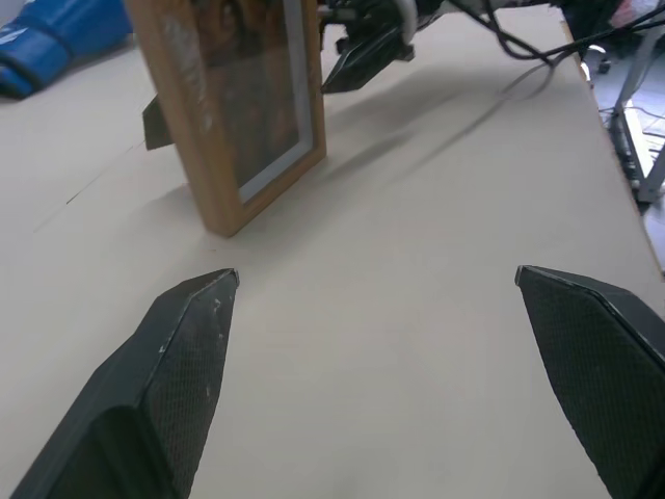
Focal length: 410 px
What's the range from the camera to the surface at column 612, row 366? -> The surface at column 612, row 366 appears at a camera distance of 6.8 cm.
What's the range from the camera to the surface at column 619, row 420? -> The surface at column 619, row 420 appears at a camera distance of 6.6 cm.
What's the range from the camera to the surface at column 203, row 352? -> The surface at column 203, row 352 appears at a camera distance of 7.7 cm.
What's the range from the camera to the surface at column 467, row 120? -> The surface at column 467, row 120 appears at a camera distance of 34.3 cm.
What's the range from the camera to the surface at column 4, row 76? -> The surface at column 4, row 76 appears at a camera distance of 48.6 cm.
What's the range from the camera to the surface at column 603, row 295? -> The surface at column 603, row 295 appears at a camera distance of 7.4 cm.
